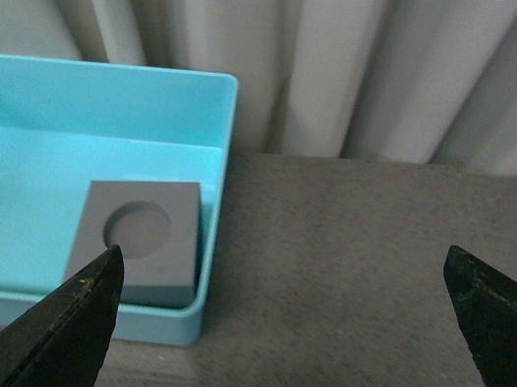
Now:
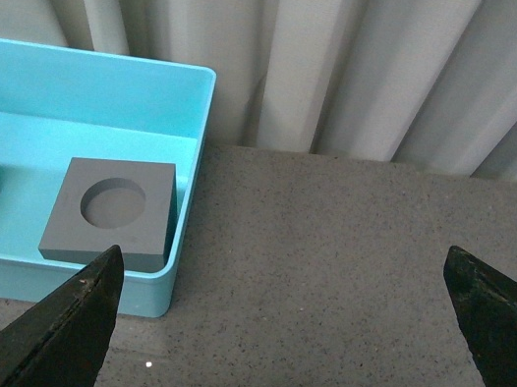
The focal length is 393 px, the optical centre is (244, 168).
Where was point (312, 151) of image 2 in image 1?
[342, 155]
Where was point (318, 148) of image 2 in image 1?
[348, 150]
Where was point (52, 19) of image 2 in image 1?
[64, 31]
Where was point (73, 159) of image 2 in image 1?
[92, 182]
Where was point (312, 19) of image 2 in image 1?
[341, 17]
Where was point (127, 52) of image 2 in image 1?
[143, 61]
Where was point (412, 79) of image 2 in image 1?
[452, 75]
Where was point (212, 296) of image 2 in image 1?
[244, 320]
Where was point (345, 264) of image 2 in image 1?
[384, 280]
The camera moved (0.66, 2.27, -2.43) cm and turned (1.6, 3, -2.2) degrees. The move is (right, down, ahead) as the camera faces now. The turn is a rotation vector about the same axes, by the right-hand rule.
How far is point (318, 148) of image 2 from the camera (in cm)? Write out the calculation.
Match in image 1: (348, 150)
Lens distortion: small
Corrected for the turn = (348, 150) rotated by (-1.6, -3, 2.2) degrees = (327, 165)
Shift in y = 165 - 148 = 17 px
Pixels from centre = 165 - 168 = -3 px
Depth = (focal length * move down - pixels from centre * move ahead) / shift = (393 * 2.27 - (-3) * (-2.43)) / 17 = (892.11 - 7.29) / 17 = 884.82 / 17 = 52.0 cm
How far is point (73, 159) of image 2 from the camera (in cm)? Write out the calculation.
Match in image 1: (92, 182)
Lens distortion: small
Corrected for the turn = (92, 182) rotated by (-1.6, -3, 2.2) degrees = (67, 187)
Shift in y = 187 - 159 = 28 px
Pixels from centre = 187 - 168 = 19 px
Depth = (focal length * move down - pixels from centre * move ahead) / shift = (393 * 2.27 - 19 * (-2.43)) / 28 = (892.11 - (-46.17)) / 28 = 938.28 / 28 = 33.5 cm
